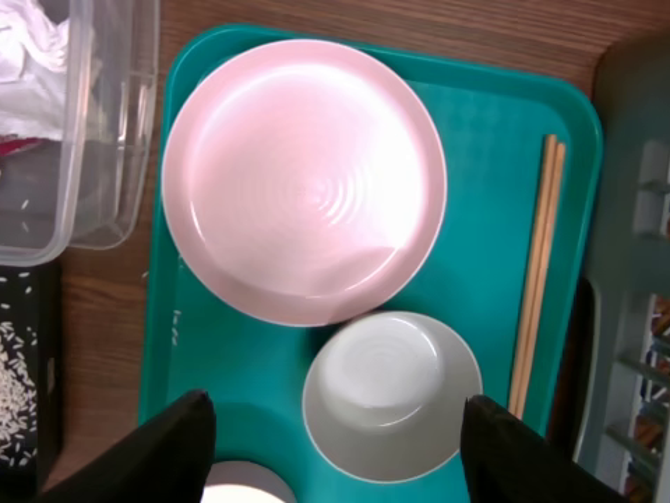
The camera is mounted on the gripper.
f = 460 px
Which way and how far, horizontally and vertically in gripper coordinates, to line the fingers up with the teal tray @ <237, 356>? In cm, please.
left: 7.6 centimeters, then down: 14.1 centimeters
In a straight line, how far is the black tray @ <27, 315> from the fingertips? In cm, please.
30.5 centimeters
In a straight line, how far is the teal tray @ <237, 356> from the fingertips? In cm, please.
25.1 centimeters
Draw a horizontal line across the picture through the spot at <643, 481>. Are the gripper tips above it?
yes
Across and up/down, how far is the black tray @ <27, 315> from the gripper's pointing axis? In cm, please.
left: 21.7 centimeters, then down: 10.2 centimeters
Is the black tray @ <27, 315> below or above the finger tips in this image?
above
